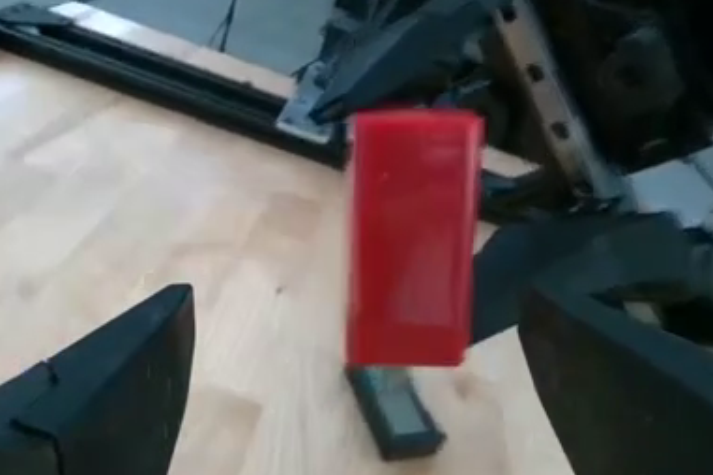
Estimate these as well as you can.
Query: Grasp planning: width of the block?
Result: 2.7 centimeters.
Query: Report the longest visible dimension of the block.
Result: 5.8 centimeters.
